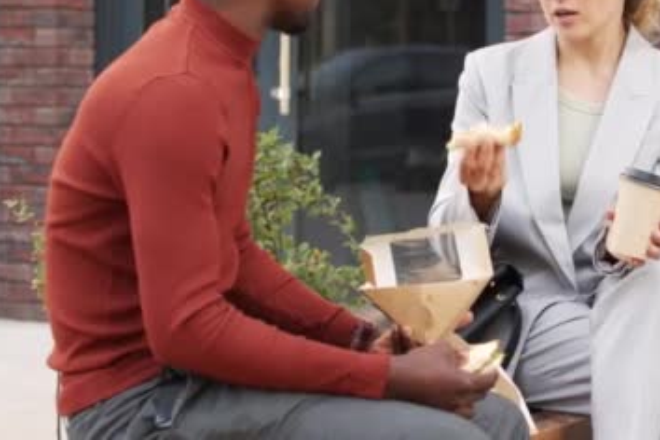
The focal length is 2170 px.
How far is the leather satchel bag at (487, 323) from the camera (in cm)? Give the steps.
Opposite edges: (513, 266), (471, 344)
Actual size ≈ 17.8 cm
Size in the image = √((513 − 471)² + (344 − 266)²) = 89 px
Depth = focal length × actual size / size in the image = 2170 × 17.8 / 89 = 434.0 cm
